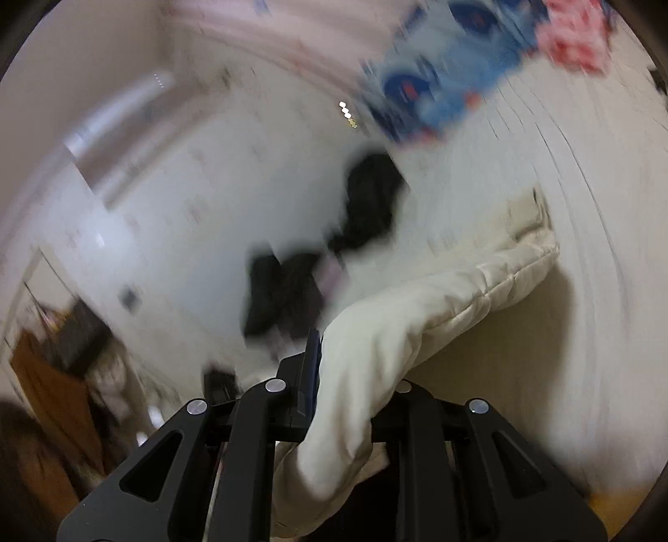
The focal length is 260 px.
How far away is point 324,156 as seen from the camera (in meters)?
1.575

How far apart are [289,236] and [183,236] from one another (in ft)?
1.878

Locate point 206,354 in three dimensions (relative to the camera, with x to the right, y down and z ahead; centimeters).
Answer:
(-60.7, 40.1, 107.9)

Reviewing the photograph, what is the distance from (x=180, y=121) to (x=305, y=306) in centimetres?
149.6

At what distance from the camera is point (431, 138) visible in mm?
1109

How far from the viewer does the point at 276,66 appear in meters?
1.258

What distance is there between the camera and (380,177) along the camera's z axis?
1.061 meters

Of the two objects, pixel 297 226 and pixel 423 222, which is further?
pixel 297 226

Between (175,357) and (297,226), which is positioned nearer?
(175,357)

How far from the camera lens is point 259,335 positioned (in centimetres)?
86.9

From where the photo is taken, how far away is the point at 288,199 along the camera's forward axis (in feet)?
4.663

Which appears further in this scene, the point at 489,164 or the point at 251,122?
the point at 251,122

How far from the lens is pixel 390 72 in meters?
0.900

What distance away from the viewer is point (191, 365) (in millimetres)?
1037

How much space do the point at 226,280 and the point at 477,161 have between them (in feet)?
3.966

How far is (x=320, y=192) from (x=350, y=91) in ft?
2.099

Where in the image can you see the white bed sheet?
(592, 292)

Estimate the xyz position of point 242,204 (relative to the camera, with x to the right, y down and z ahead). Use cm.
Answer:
(-49.1, -36.3, 131.2)
